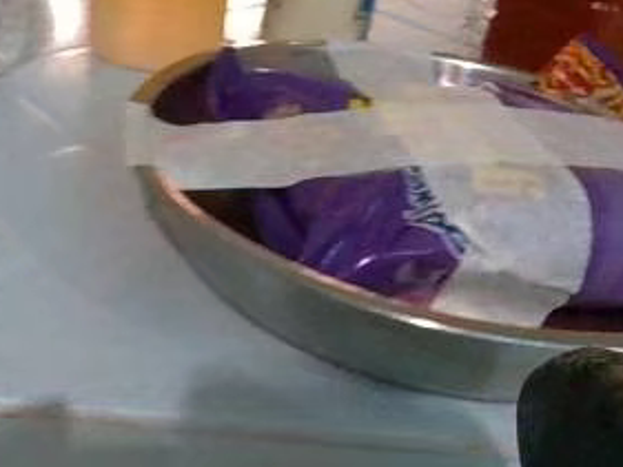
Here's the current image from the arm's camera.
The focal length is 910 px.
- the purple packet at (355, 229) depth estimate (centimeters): 19.0
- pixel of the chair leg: not in this picture
